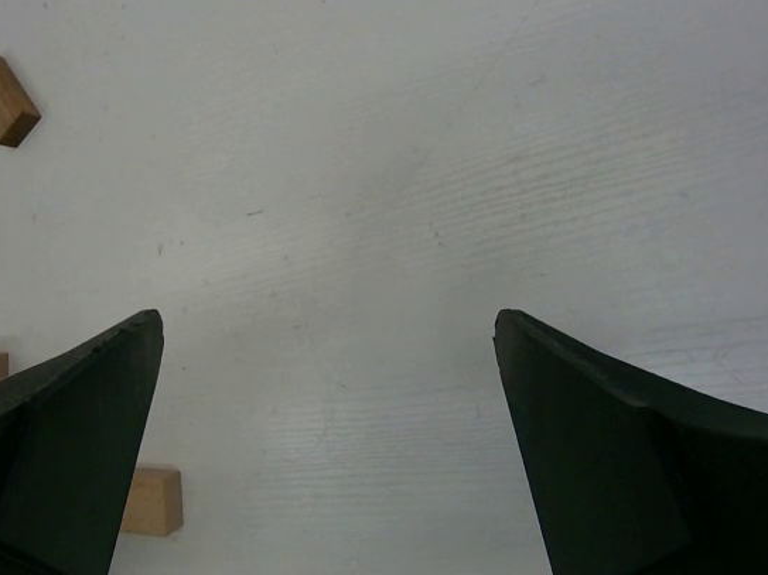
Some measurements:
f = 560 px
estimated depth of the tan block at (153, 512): 11.2 inches
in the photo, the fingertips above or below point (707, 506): Above
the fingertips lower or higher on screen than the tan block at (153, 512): Higher
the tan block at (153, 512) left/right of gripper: Left
